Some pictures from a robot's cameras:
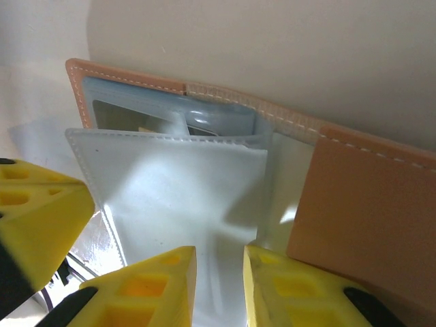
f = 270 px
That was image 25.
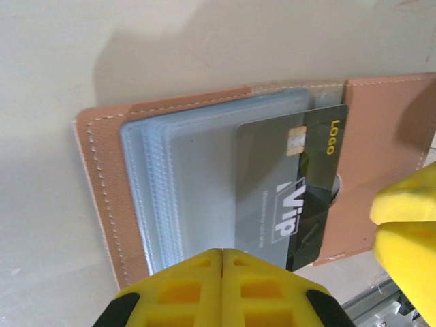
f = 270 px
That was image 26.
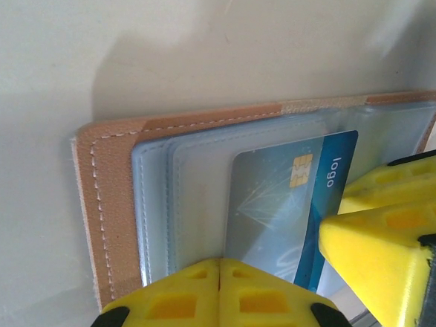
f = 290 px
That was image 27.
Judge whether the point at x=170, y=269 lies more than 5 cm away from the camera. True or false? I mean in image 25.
true

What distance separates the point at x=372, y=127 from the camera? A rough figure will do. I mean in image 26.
around 12 cm

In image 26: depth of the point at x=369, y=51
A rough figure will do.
around 12 cm

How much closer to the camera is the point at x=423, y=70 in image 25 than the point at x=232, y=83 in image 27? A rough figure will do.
3 cm

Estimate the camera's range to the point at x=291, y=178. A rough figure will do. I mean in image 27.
around 10 cm

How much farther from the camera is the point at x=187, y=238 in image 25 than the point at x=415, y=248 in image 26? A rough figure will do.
2 cm

